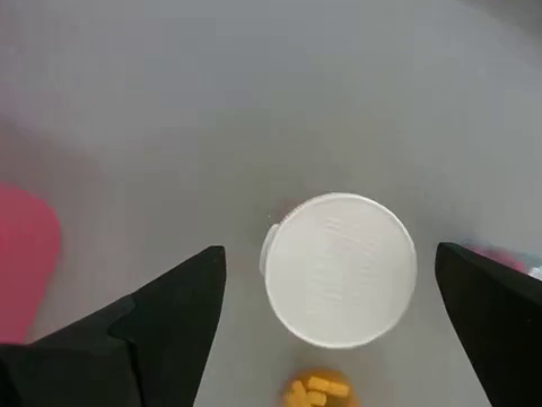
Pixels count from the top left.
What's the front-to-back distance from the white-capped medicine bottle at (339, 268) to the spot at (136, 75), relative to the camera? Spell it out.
six centimetres

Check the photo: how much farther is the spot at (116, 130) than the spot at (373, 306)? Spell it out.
seven centimetres

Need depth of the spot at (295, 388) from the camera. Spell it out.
seventeen centimetres

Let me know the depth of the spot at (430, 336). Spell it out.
seventeen centimetres

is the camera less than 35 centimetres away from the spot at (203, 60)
yes

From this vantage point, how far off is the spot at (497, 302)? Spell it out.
seven centimetres

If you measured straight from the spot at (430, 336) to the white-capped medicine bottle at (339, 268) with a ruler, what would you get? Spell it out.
ten centimetres

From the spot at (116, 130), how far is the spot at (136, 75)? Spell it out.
three centimetres

